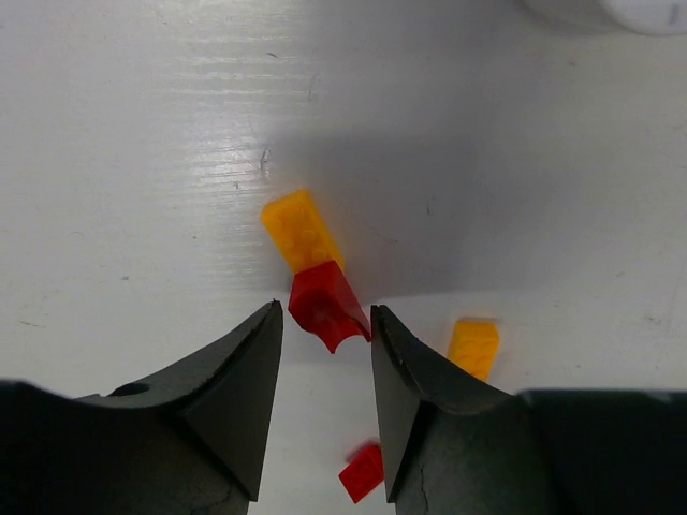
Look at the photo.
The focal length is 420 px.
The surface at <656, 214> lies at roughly 14.1 centimetres from the camera.
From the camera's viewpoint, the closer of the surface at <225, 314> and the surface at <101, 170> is the surface at <101, 170>.
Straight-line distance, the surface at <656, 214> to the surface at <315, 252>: 11.6 centimetres.
